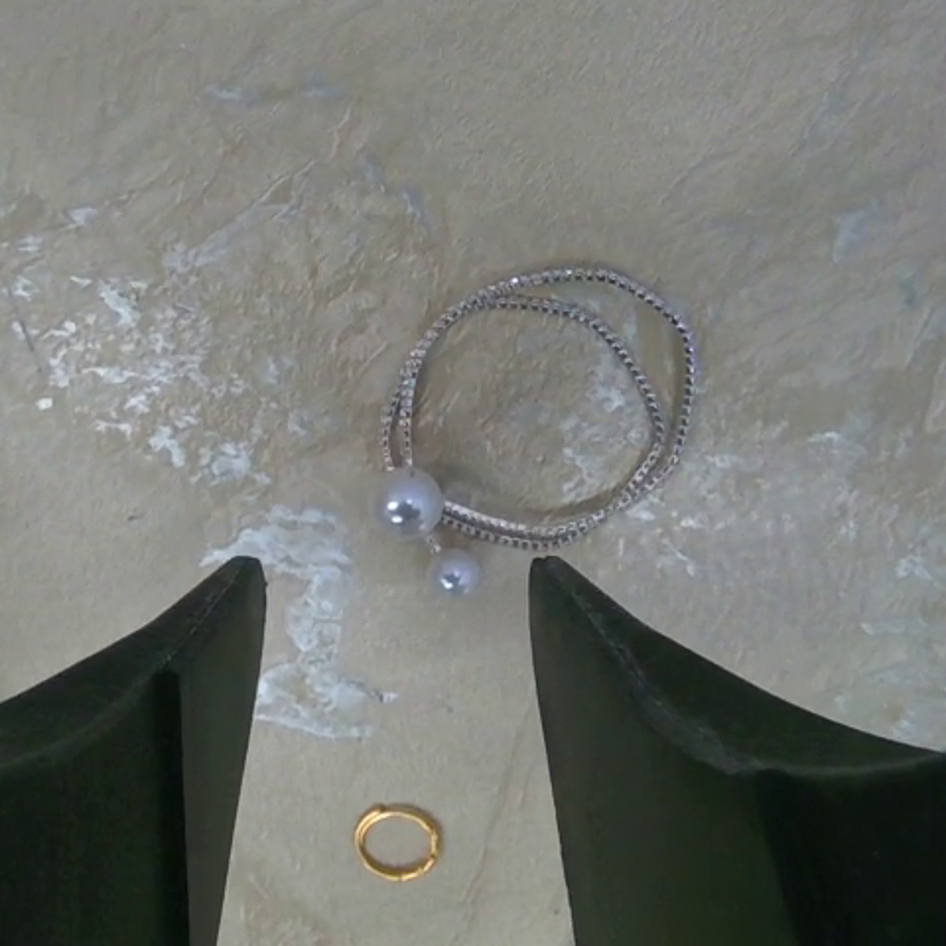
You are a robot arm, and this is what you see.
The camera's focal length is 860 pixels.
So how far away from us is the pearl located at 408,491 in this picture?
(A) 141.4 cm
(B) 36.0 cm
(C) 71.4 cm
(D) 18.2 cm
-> (D) 18.2 cm
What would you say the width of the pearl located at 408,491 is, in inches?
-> 0.6 in
